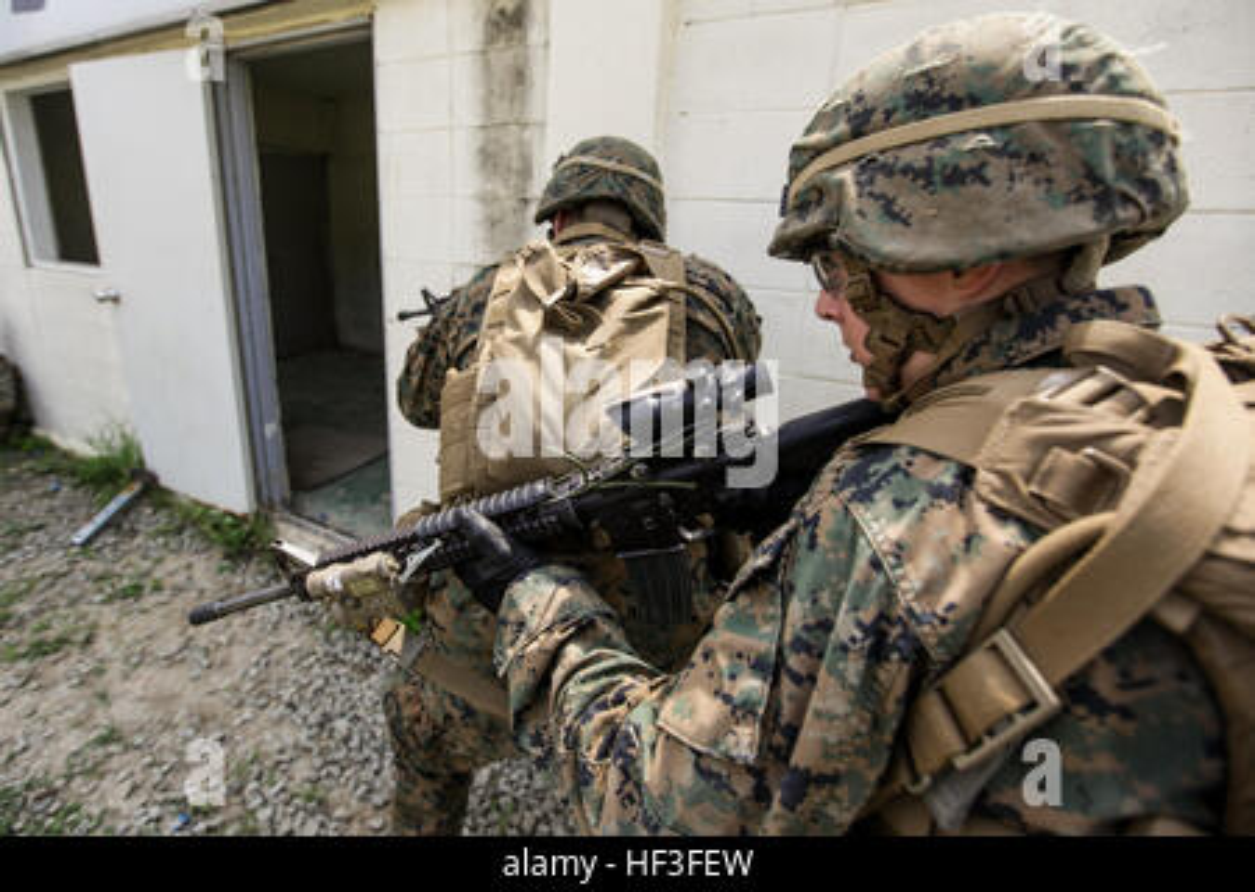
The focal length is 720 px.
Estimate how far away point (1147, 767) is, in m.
0.404
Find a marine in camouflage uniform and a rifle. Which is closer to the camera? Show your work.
Marine in camouflage uniform: at (893, 505), depth ≈ 46.3 cm
Rifle: at (628, 491), depth ≈ 74.1 cm
Depths: 46.3 < 74.1
Answer: marine in camouflage uniform
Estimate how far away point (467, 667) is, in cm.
97.3
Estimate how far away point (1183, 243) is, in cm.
89.7
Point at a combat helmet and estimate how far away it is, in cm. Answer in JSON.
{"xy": [985, 154], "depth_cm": 49.4}
